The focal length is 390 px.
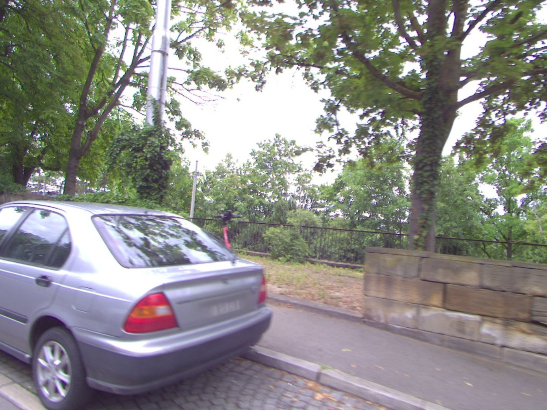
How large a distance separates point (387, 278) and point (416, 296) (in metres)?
0.40

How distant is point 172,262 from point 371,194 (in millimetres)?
24402

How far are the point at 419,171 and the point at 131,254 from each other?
13.2 ft

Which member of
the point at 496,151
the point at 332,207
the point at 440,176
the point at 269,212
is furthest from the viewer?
the point at 269,212

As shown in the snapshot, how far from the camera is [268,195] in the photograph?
4101cm

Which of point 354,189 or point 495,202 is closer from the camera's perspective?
point 354,189

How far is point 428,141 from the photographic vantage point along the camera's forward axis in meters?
5.46

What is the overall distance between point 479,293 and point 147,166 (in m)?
6.44

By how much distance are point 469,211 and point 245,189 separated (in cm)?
1826

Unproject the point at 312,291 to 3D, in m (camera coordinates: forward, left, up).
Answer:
(6.47, -0.66, -1.41)

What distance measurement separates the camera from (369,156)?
9.19 meters

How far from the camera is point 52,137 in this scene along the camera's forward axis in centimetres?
1495

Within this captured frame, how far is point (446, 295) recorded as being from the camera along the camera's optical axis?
173 inches

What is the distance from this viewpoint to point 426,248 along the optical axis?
5396 mm

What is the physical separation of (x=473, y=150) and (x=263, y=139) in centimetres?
3067

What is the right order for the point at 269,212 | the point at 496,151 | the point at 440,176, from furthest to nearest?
the point at 269,212
the point at 496,151
the point at 440,176

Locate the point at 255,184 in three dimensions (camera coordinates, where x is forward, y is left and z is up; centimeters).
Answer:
(3403, 150, 166)

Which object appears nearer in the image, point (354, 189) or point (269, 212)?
point (354, 189)

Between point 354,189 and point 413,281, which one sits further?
point 354,189

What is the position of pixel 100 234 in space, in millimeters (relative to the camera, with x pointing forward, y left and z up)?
(2885, 1254, -209)

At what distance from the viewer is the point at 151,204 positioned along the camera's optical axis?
787 cm

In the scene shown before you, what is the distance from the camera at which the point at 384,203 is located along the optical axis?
3229 centimetres

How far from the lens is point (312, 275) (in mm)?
8562
